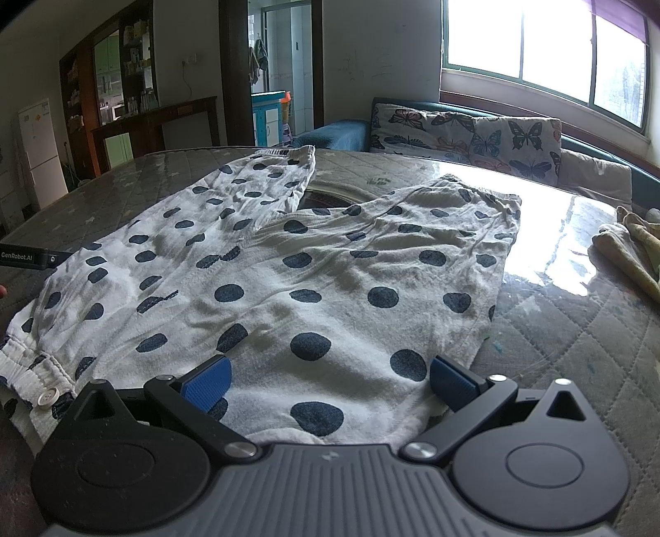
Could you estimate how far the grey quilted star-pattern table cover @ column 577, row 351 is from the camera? 15.7 cm.
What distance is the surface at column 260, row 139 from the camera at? 295.3 cm.
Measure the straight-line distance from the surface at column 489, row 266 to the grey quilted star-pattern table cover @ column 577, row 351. 10.6 cm.
